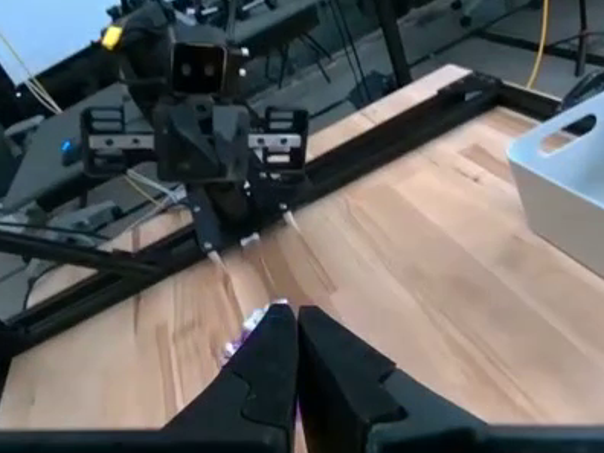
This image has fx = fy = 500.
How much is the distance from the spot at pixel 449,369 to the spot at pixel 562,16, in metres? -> My estimate is 3.034 m.
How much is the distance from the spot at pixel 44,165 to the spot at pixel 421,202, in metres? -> My estimate is 0.868 m.
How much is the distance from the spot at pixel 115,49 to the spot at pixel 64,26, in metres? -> My estimate is 2.901 m.
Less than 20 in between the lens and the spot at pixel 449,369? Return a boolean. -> true
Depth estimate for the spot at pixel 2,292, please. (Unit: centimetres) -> It's roughly 262.6 cm from the lens.
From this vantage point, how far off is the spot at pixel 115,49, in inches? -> Somewhere near 16.4 in.
